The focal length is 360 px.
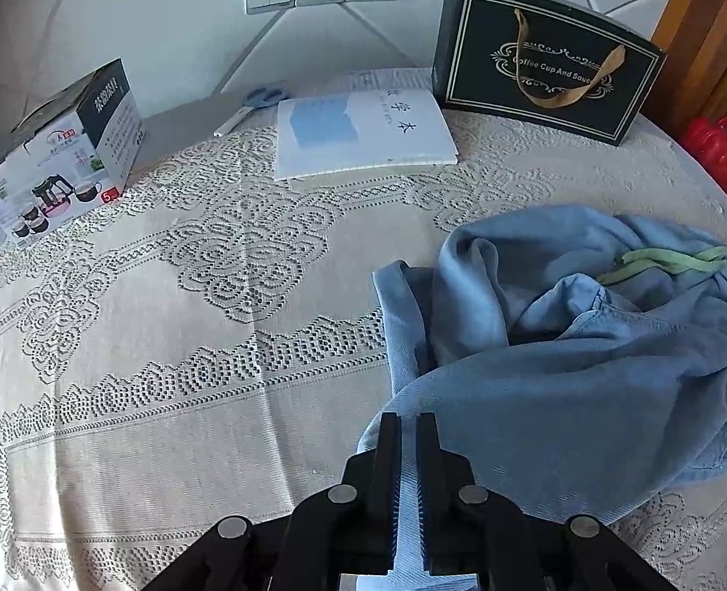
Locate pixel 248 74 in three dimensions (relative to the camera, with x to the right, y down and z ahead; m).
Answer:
(-0.236, -0.434, 0.586)

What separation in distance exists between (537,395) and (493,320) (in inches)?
2.64

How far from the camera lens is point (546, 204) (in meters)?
0.339

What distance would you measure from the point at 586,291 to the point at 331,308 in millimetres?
195

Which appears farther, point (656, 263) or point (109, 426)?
point (656, 263)

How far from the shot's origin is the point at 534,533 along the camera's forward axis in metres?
0.060

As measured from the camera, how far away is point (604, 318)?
0.698 feet

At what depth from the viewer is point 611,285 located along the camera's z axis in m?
0.270

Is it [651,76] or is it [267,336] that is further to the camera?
[651,76]

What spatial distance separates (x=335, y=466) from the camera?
21.6 centimetres

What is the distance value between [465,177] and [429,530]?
35.0 cm

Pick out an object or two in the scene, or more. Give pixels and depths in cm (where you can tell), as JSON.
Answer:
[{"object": "green drawstring", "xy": [670, 264], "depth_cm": 26.8}, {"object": "tea-set box", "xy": [58, 149]}, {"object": "white booklet", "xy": [363, 132], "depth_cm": 37.5}, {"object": "dark gift bag", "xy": [547, 61], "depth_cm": 33.4}, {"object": "lace tablecloth", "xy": [166, 331]}]

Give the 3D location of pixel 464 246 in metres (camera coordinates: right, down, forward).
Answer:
(0.079, -0.039, 0.274)

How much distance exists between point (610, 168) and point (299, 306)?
434 mm

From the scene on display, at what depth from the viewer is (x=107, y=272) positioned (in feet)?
0.997

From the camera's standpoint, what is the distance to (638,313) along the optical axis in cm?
21.7

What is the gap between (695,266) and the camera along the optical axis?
0.842 ft

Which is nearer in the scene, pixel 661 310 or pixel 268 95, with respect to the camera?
pixel 661 310
